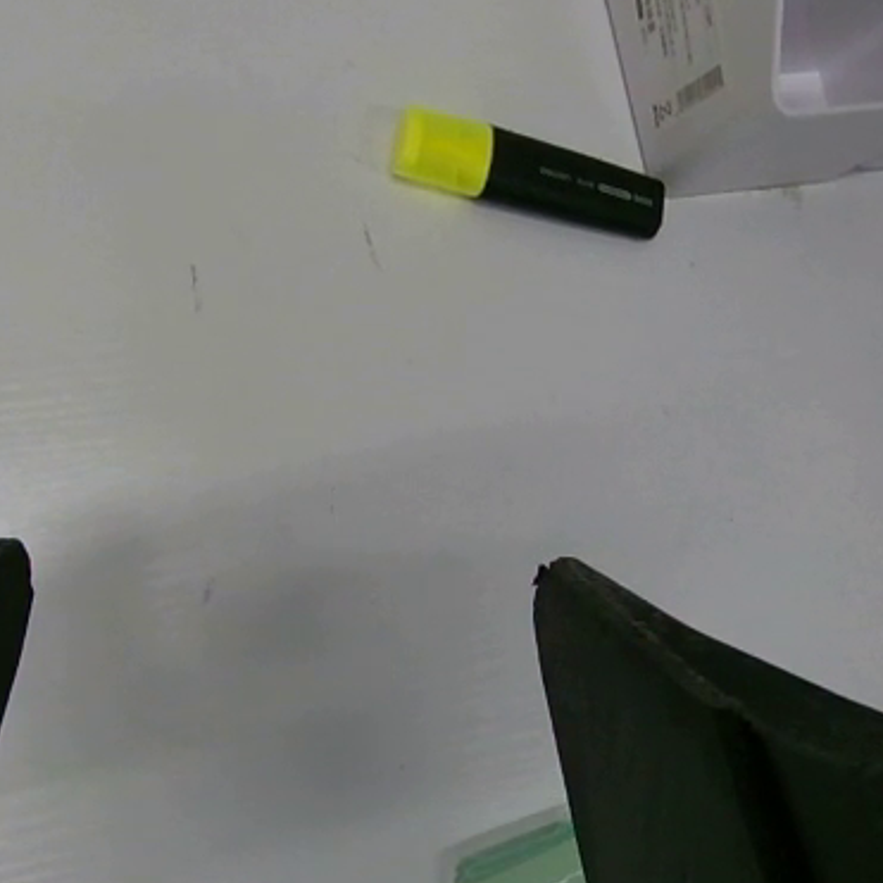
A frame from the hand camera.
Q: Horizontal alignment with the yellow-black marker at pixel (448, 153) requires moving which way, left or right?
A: Right.
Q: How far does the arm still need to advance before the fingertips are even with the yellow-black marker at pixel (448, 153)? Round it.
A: The yellow-black marker at pixel (448, 153) is 8 in ahead.
